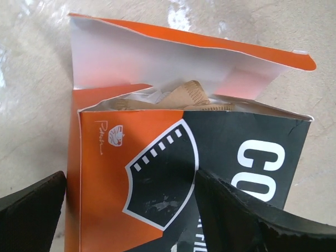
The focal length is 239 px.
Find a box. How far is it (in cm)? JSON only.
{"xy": [141, 183], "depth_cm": 13.5}
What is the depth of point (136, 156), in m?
0.130
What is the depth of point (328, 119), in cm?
19.9
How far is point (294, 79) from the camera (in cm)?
18.2
